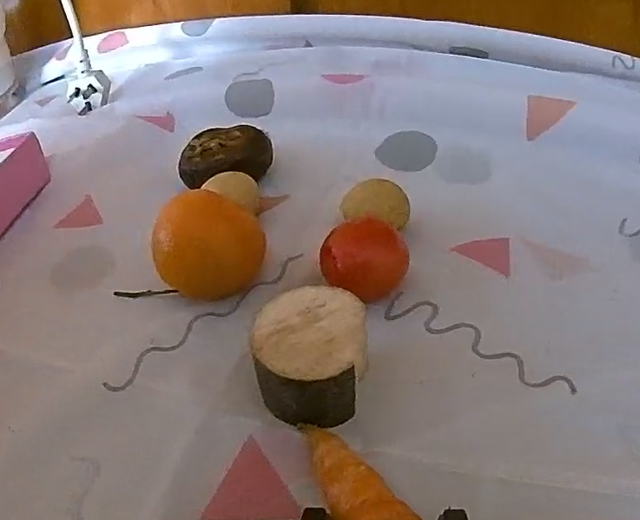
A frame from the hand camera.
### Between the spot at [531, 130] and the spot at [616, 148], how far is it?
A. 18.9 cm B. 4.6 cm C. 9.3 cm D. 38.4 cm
B. 4.6 cm

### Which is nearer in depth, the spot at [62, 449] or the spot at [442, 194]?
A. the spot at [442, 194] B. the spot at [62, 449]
B. the spot at [62, 449]

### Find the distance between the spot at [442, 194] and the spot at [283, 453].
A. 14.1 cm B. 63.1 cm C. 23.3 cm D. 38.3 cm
A. 14.1 cm

